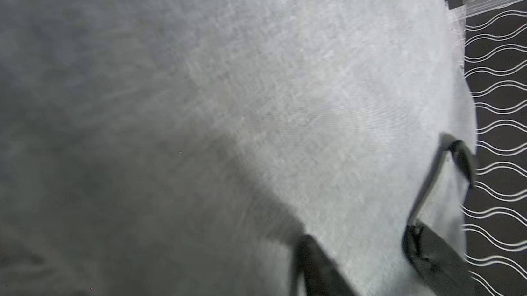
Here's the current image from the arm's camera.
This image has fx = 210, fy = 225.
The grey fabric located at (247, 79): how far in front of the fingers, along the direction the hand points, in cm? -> 1.7 centimetres along the approach axis.
